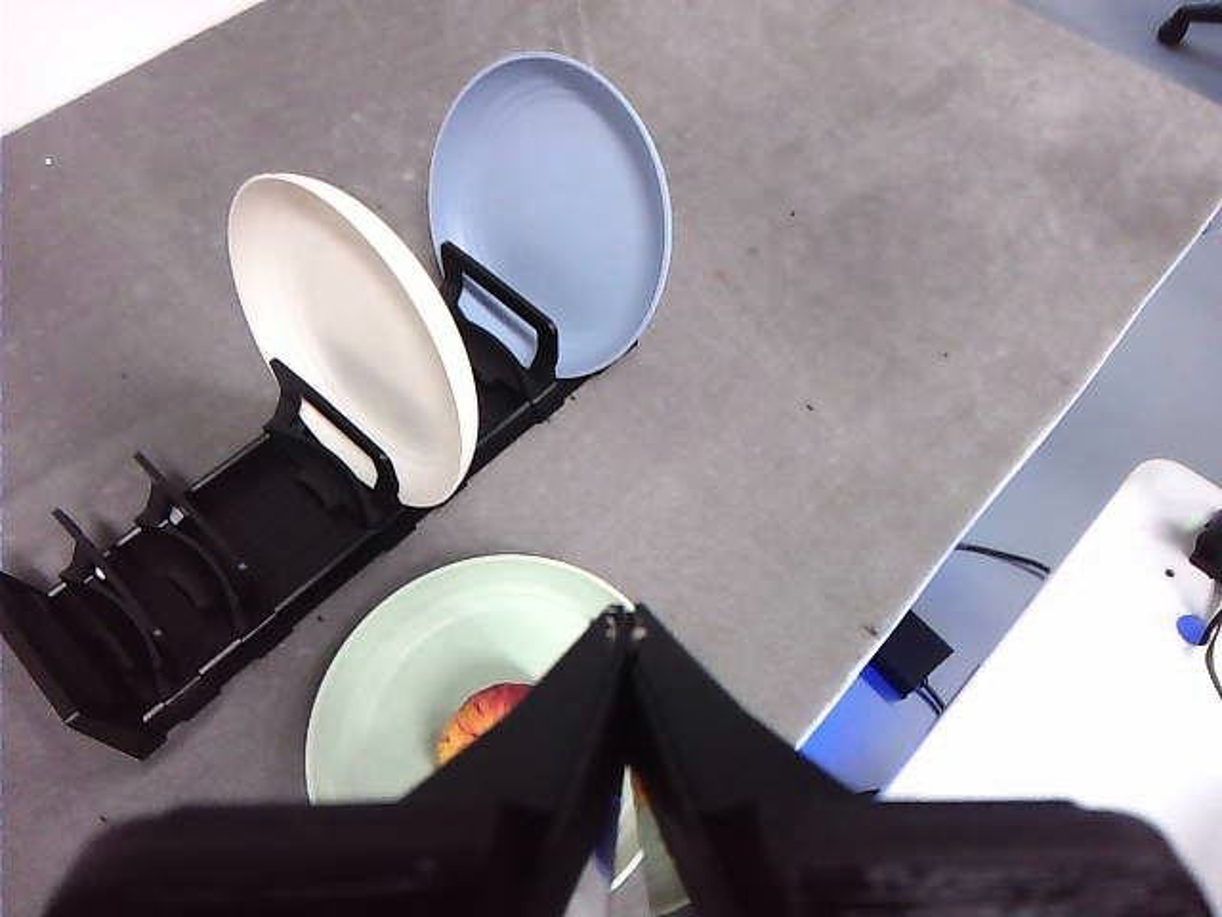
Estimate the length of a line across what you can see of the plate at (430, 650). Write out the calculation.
Real size ≈ 17.3 cm
Opposite edges: (306, 772), (556, 562)
Size in the image = √((556 - 306)² + (772 - 562)²) = 326 px
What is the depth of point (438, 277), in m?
0.655
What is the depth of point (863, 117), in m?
0.746
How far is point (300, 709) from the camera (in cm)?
49.4
